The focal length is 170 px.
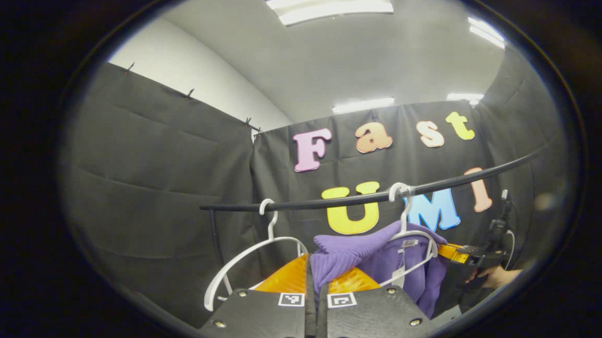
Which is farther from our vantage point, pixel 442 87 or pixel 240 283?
pixel 442 87

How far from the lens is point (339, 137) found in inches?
44.30

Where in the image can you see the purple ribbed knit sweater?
[354,257]

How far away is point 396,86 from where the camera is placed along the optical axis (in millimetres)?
1950

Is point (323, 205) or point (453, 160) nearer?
point (323, 205)

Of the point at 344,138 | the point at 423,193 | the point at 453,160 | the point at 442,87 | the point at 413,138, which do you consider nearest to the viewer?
the point at 423,193

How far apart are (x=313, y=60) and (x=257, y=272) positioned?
2.731 m

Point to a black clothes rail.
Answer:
[343, 200]

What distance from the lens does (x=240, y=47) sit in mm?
1581

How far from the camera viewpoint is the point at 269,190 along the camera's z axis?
1.128 metres

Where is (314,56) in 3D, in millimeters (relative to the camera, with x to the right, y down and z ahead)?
(146, -1744, 1773)

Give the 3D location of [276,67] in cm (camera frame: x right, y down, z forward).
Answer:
(-40.2, -171.8, 201.9)

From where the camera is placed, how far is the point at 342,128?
1.148m

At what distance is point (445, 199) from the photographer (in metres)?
0.619

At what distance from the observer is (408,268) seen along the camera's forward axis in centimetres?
16.3

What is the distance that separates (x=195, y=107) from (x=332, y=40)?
180.3 cm

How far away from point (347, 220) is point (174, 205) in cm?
94.9

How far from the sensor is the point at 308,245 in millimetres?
848

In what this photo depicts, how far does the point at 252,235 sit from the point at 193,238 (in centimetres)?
43.1
